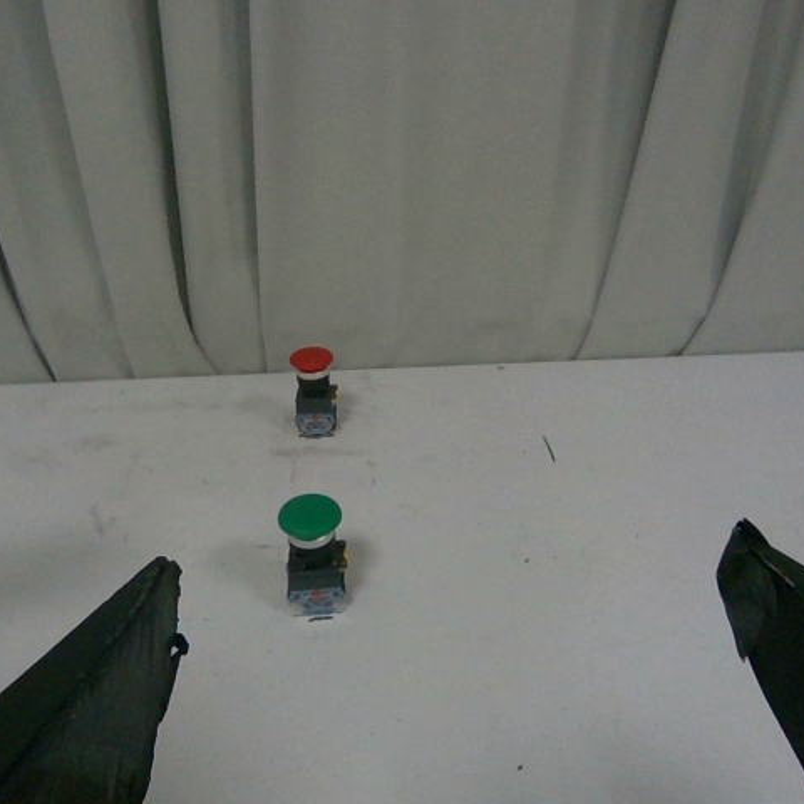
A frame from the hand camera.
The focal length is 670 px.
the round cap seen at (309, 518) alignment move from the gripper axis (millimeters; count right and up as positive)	[-46, -182]
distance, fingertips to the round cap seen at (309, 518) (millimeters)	299
